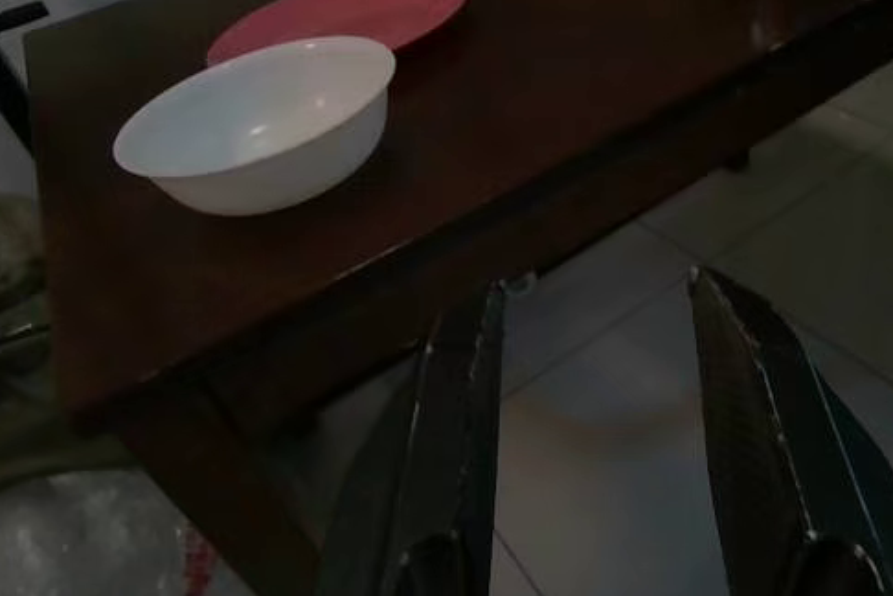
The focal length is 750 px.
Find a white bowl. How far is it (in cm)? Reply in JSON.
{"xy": [263, 131], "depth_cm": 43.5}
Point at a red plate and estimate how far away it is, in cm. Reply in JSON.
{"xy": [394, 4], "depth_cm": 59.1}
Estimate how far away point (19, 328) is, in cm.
79.2
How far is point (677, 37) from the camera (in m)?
0.458
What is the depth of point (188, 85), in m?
0.430
